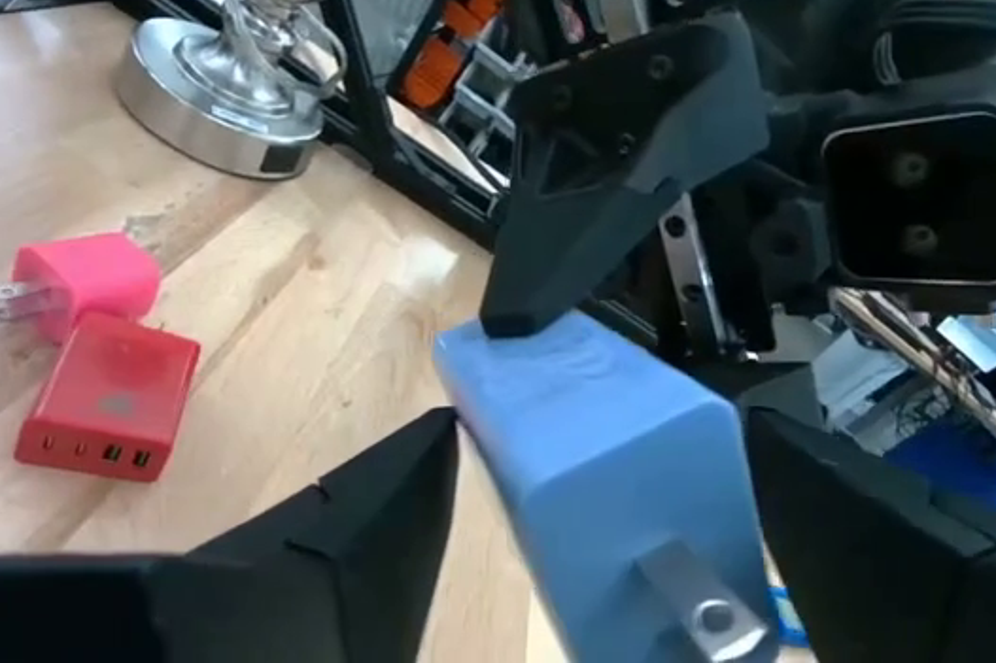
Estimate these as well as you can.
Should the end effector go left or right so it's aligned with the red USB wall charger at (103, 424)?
left
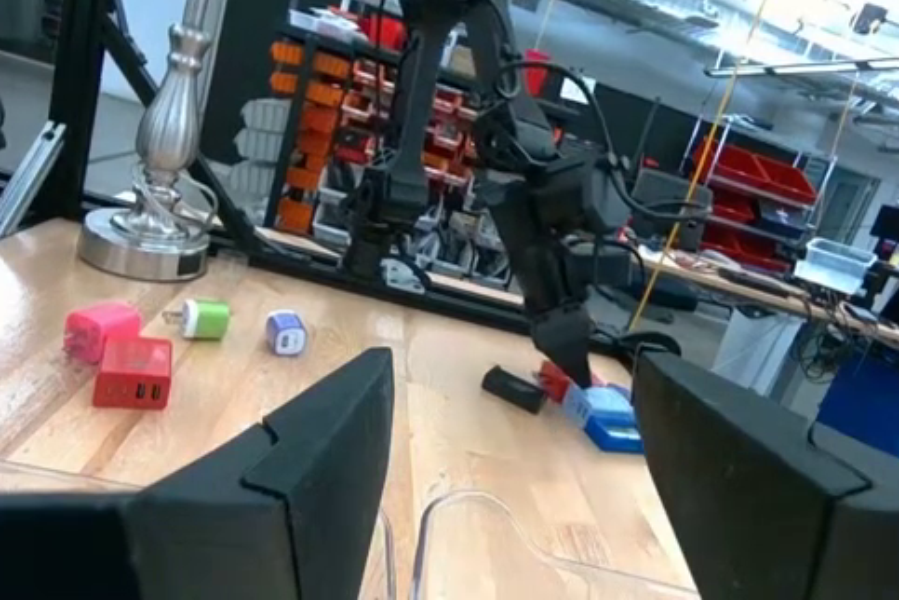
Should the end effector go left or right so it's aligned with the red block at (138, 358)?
left
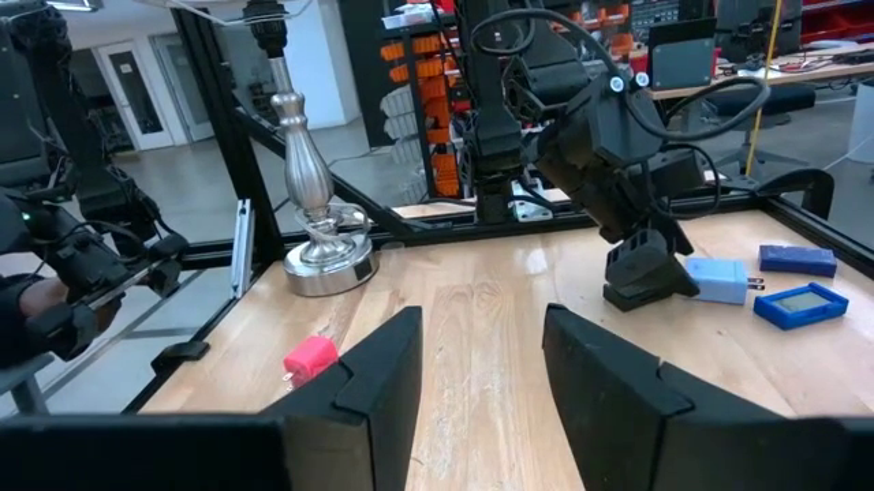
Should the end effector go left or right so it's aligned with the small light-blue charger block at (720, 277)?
right
